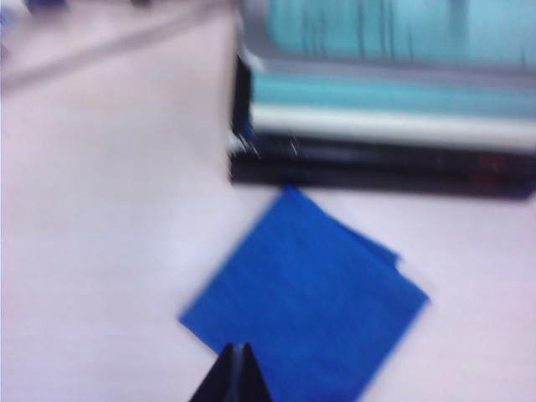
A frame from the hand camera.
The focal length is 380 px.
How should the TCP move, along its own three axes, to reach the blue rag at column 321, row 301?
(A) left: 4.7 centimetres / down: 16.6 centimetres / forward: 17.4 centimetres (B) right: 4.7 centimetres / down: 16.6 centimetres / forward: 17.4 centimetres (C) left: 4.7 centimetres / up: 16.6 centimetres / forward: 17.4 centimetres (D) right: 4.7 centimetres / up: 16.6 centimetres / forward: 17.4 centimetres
(B) right: 4.7 centimetres / down: 16.6 centimetres / forward: 17.4 centimetres
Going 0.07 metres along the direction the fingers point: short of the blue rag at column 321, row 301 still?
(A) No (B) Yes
(B) Yes
